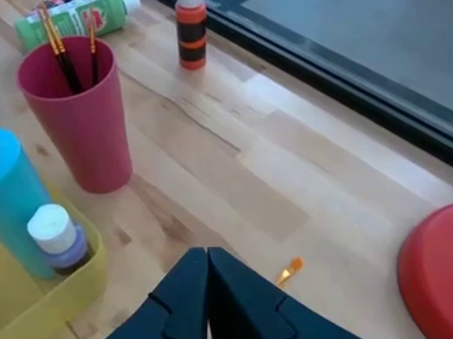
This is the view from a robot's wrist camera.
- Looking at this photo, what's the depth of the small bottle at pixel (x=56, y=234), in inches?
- Around 9.6 inches.
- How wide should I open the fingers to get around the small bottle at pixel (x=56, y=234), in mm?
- Looks like 28 millimeters.
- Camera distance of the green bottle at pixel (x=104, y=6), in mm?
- Estimated at 493 millimeters.
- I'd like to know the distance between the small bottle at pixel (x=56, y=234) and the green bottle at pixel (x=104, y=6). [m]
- That's roughly 0.365 meters.
